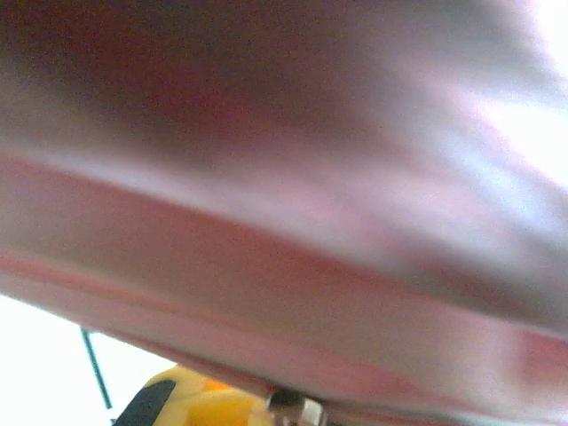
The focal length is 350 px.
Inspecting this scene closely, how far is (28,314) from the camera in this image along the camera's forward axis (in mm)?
108

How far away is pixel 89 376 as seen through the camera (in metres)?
0.123

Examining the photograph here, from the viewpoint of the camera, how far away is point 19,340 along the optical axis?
4.35 inches

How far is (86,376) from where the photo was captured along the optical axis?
12.2cm

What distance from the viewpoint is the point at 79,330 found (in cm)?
11.5

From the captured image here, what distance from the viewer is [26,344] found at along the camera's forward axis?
11.2 centimetres

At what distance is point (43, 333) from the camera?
11.2cm

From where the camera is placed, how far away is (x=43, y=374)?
0.118m

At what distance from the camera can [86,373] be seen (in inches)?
4.80
